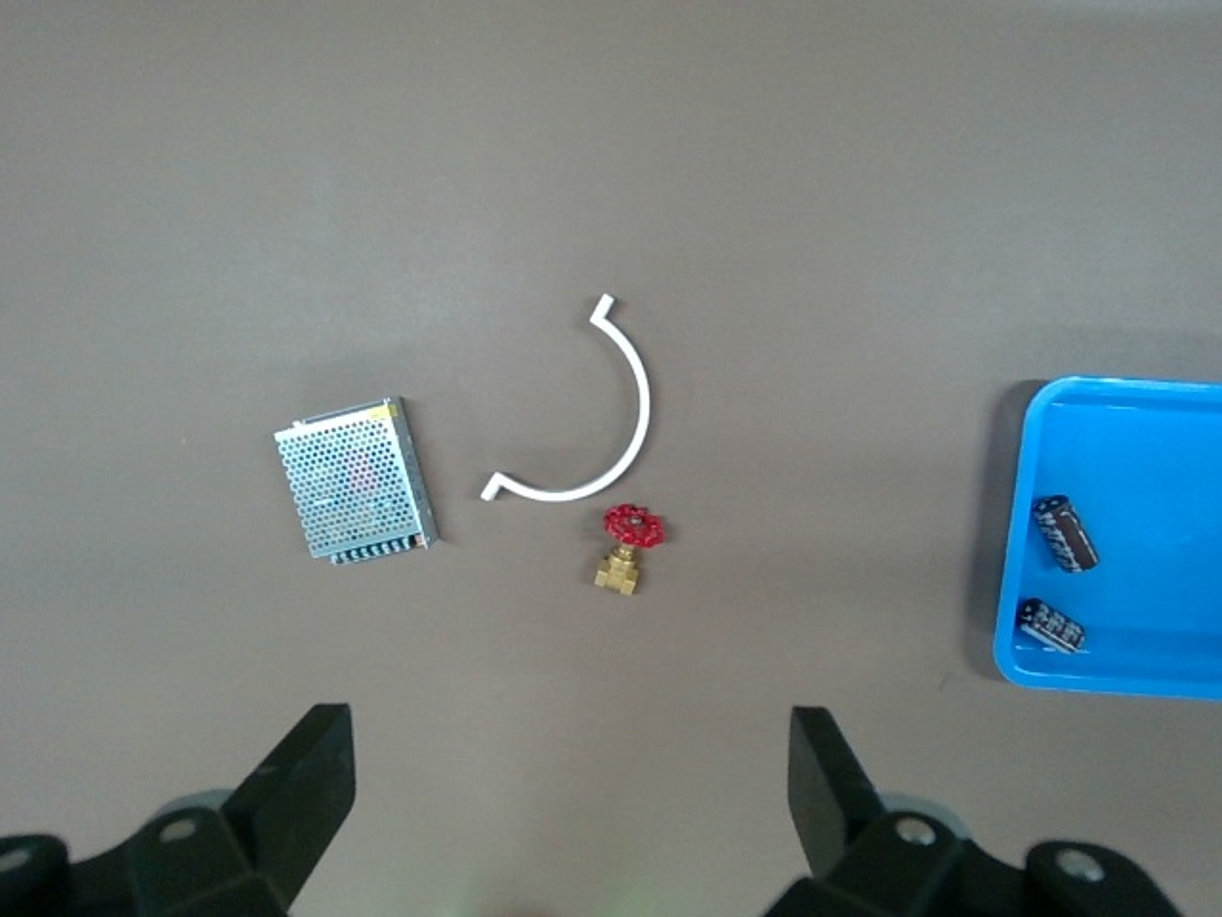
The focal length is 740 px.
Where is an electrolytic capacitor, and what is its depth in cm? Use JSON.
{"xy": [1054, 514], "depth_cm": 60.5}
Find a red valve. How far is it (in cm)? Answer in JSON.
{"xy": [634, 526], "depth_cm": 60.9}
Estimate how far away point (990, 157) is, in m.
0.59
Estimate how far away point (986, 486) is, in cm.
63.0
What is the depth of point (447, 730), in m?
0.68
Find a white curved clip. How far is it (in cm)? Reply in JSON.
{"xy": [600, 319], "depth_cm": 60.0}
